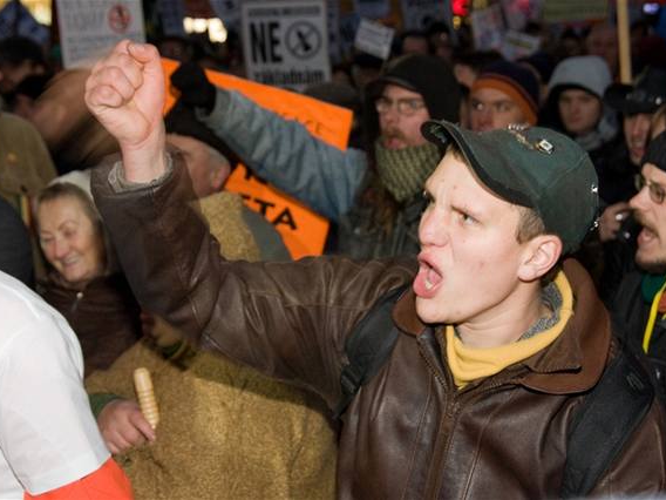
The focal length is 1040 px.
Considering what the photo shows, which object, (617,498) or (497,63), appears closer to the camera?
(617,498)

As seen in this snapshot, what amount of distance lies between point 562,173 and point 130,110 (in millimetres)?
927

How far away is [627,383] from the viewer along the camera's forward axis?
2253 mm

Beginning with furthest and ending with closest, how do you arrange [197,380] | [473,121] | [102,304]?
[473,121]
[102,304]
[197,380]

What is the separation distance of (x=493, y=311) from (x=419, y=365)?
0.69 ft

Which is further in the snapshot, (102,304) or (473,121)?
(473,121)

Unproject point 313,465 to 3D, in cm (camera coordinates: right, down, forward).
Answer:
(-6, 67, 321)

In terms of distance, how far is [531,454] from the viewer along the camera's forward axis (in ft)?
7.27

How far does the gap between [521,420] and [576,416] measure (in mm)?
116

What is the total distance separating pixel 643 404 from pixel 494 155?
2.03ft

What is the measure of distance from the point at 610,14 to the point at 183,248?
49.7 feet

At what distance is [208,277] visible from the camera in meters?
2.36

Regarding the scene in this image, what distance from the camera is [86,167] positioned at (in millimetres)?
4287

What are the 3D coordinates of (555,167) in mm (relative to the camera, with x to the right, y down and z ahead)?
(481, -179, 2247)

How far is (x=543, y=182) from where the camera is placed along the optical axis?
2.22 metres

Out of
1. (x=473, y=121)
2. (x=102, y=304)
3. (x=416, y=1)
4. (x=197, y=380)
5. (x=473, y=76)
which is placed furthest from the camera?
(x=416, y=1)

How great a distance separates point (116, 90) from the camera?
2056mm

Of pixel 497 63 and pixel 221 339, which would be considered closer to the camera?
pixel 221 339

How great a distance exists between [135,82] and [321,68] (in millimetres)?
5698

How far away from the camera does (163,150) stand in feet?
7.19

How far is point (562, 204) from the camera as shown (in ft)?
7.41

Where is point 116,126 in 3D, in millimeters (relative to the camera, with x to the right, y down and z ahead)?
(-437, -250, 2089)

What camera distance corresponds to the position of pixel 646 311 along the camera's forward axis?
350cm
